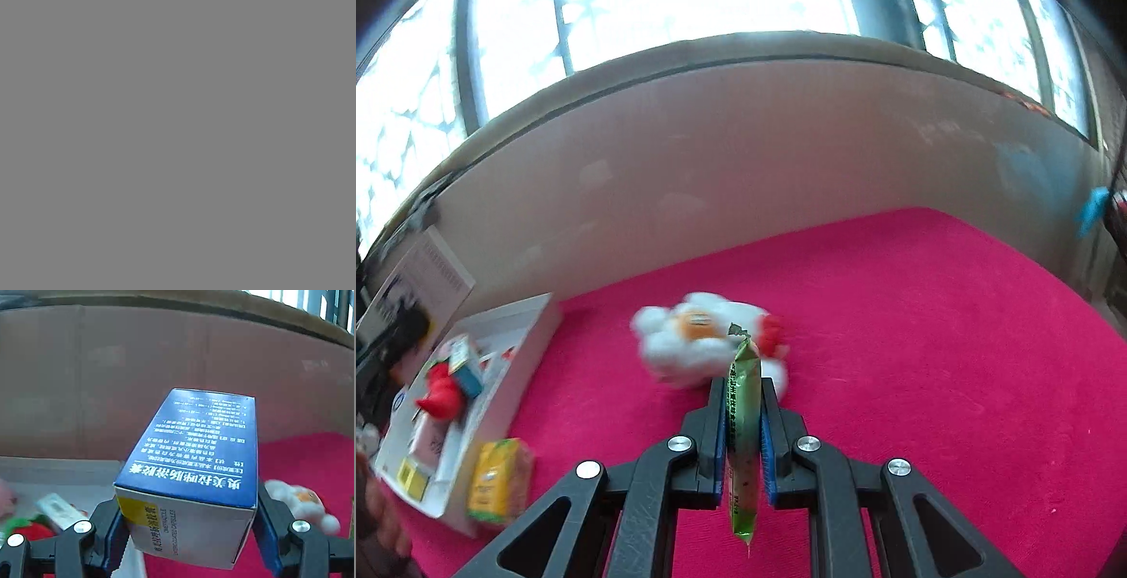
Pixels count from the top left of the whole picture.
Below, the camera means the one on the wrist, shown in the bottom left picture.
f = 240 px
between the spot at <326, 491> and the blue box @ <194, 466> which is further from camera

spot at <326, 491>

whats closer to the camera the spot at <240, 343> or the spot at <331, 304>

spot at <240, 343>

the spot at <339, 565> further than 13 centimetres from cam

No

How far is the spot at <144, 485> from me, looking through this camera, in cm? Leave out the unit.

8.4

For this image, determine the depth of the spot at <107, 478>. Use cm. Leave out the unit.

32.7

